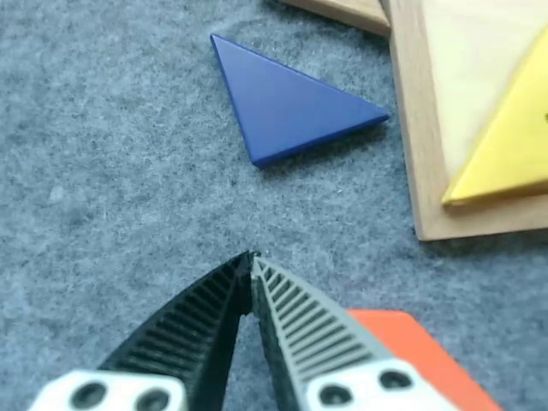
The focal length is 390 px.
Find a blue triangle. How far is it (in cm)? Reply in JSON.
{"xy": [287, 106], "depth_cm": 12.5}
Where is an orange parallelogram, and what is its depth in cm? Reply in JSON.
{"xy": [428, 360], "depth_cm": 11.4}
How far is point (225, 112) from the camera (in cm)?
13.7
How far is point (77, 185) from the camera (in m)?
0.142
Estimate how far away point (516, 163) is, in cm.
11.2
